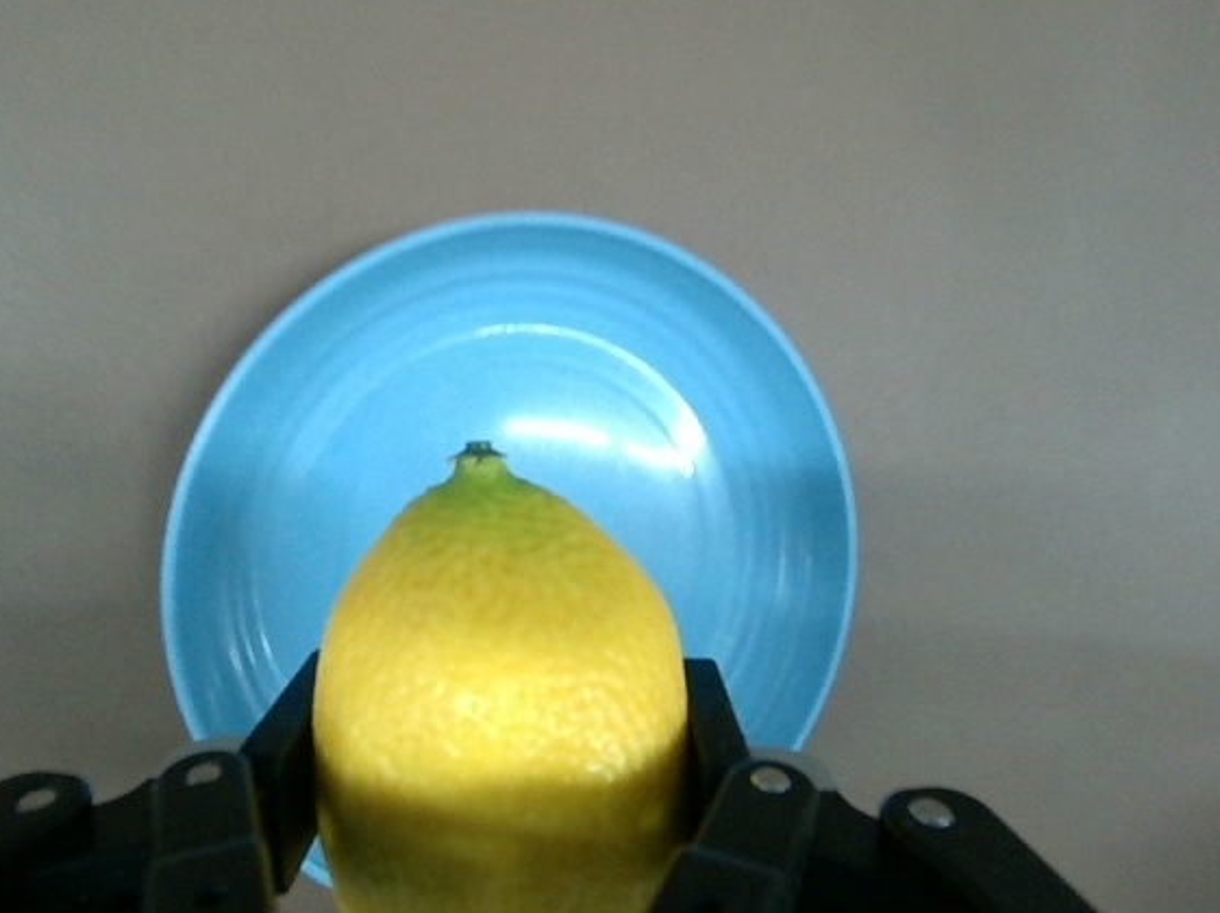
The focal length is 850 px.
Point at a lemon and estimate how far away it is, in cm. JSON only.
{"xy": [499, 701], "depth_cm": 11.4}
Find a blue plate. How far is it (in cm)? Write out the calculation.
Pixel: (633, 385)
Edges: (180, 473), (848, 482)
Apparent span = sqrt((848 - 180)**2 + (482 - 473)**2) = 668 px
True span ~ 18.9 cm
Distance = focal length * true span / apparent span = 850 * 18.9 / 668 = 24.0 cm
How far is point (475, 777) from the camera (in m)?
0.11
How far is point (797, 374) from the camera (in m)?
0.26
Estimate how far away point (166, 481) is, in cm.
22.8
